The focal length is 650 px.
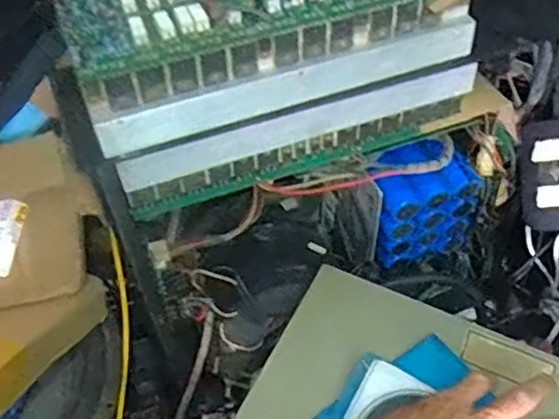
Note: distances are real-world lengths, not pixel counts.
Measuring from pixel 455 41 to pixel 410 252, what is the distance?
10.71 inches

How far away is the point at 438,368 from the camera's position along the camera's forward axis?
1.975 ft

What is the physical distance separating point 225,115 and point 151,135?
0.058m

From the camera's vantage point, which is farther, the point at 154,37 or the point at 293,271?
the point at 293,271

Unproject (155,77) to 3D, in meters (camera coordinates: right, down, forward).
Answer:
(-0.088, -0.095, 0.477)

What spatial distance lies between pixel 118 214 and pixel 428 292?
1.536 ft

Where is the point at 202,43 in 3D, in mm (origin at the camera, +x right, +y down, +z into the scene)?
(-54, -117, 466)

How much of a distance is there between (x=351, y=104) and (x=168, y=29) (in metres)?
0.166

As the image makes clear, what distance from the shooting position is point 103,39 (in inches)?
18.63

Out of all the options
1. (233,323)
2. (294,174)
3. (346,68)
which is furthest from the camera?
(233,323)

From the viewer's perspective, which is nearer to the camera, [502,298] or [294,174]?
[294,174]

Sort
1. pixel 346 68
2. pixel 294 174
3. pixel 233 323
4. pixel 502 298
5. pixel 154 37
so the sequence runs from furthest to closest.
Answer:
pixel 502 298 > pixel 233 323 > pixel 294 174 > pixel 346 68 > pixel 154 37

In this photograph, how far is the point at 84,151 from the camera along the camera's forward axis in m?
0.491

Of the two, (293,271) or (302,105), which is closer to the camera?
(302,105)

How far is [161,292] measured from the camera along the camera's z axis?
0.654 metres

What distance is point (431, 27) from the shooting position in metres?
0.527

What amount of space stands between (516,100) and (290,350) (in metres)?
0.334

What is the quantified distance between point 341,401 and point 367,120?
241 millimetres

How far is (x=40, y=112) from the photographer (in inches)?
23.08

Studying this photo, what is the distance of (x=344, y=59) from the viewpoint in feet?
1.698

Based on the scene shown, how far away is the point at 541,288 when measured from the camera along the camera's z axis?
0.778 metres

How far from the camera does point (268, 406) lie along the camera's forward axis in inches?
22.55

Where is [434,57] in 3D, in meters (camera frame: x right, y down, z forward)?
(0.132, -0.130, 0.545)
